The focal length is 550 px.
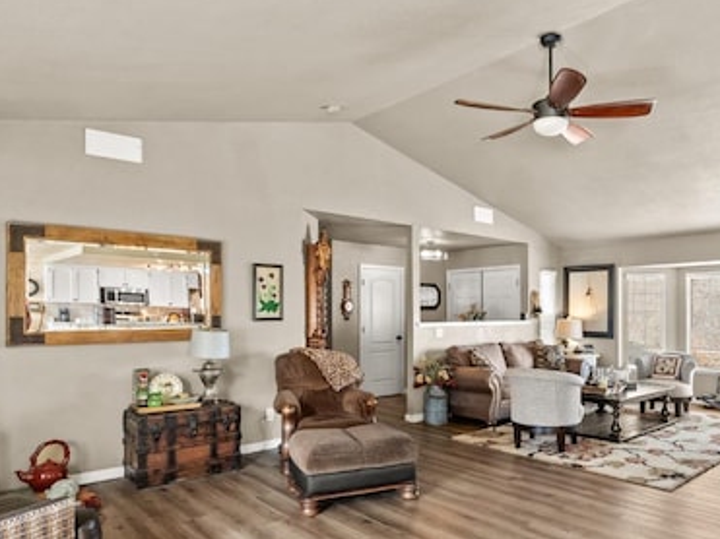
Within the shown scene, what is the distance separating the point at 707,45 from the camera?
368 cm

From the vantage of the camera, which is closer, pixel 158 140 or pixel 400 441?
pixel 400 441

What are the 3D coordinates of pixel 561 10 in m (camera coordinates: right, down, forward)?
(1.17, -1.49, 3.08)

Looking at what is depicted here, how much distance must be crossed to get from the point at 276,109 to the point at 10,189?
2.01 m

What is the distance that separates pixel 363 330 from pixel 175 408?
4.26 meters

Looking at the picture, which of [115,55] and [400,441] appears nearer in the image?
[115,55]

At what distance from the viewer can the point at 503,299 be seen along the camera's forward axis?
8.89 metres

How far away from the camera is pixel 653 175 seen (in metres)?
5.74

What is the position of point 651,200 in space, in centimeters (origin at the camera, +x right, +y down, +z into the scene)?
(360, -86, 634)

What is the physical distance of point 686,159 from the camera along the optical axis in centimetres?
526

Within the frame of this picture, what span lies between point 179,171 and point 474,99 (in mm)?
2746

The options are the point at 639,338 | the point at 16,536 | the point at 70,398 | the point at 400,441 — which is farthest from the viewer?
the point at 639,338

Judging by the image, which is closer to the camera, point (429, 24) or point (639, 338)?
point (429, 24)

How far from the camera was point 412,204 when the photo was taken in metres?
6.90

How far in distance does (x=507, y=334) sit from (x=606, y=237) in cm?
217

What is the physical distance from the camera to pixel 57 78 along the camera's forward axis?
3.55 meters

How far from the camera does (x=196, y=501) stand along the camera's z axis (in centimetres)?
420

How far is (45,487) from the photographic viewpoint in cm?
433

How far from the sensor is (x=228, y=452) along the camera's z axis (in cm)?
490

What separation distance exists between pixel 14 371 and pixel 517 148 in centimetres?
496

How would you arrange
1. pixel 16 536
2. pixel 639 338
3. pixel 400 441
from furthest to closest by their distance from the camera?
pixel 639 338
pixel 400 441
pixel 16 536

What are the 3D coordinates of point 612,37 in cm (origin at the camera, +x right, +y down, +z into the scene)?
(186, -170, 385)

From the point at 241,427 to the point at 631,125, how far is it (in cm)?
469
